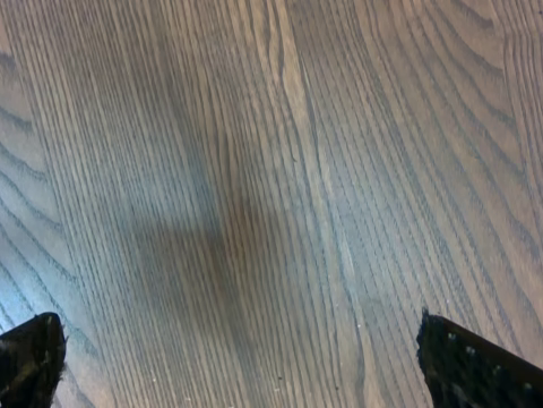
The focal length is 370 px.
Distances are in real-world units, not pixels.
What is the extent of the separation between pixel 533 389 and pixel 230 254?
17.6cm

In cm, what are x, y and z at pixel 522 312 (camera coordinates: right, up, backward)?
(16.5, -7.2, -25.3)

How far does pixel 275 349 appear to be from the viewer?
0.232m

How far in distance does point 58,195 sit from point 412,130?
0.725 ft

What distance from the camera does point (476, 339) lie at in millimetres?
80

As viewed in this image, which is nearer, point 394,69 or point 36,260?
point 36,260

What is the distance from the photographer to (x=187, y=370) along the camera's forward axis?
0.225 m

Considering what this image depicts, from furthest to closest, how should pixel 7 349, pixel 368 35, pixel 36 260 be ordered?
pixel 368 35
pixel 36 260
pixel 7 349

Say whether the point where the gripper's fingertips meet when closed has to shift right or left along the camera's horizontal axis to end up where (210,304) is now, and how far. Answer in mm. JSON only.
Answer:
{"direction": "left", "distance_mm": 30}

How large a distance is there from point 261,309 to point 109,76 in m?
0.169

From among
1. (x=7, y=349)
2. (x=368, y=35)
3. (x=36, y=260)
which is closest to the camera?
(x=7, y=349)

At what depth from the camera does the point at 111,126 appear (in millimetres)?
212

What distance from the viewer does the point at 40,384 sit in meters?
0.081

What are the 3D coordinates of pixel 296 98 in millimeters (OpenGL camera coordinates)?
(15, 65, -227)

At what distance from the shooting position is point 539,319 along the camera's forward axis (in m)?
0.255

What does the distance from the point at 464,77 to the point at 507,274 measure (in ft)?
0.430

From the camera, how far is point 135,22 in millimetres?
211

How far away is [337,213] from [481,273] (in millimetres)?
104

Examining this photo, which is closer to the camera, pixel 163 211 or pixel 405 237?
pixel 163 211

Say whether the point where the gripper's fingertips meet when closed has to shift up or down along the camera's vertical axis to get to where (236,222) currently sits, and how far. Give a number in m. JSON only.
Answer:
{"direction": "up", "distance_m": 0.022}

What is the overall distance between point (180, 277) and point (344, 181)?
0.385 ft

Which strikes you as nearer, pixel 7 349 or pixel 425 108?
pixel 7 349

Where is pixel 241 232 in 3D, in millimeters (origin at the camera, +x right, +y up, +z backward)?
(-19, -18, -226)

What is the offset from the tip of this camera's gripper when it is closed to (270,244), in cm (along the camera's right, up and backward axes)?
(0.7, 0.9, -13.4)

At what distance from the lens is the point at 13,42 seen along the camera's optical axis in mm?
202

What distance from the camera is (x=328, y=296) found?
0.772 ft

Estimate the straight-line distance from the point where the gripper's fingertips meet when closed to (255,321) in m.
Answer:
0.140
